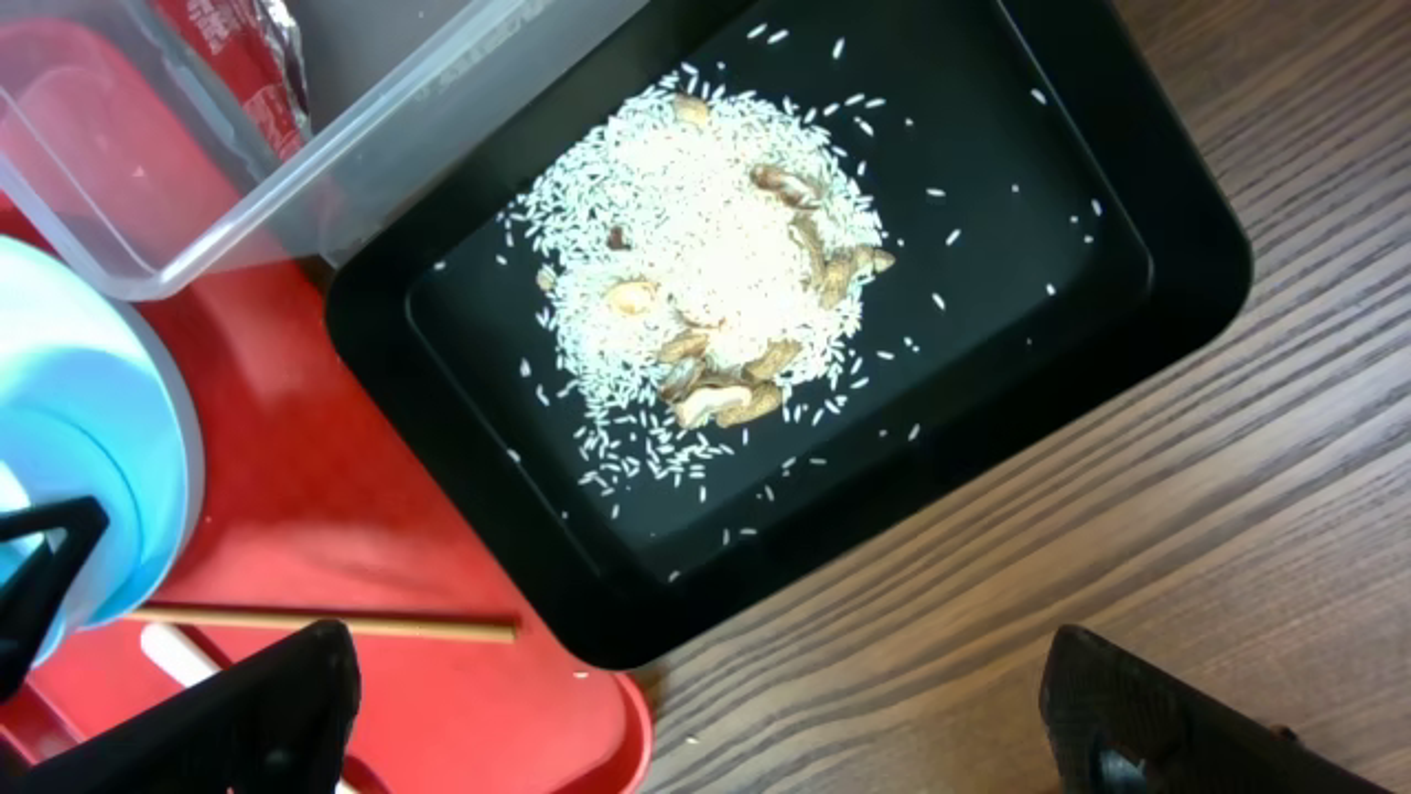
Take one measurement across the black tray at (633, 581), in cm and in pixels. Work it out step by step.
Physical span ≈ 27.2 cm
Edge pixels: (427, 463), (1134, 53)
Span in pixels = sqrt((1134 - 427)^2 + (463 - 53)^2) = 817 px
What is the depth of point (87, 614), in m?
0.314
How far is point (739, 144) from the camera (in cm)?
25.9
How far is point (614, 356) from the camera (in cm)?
28.5
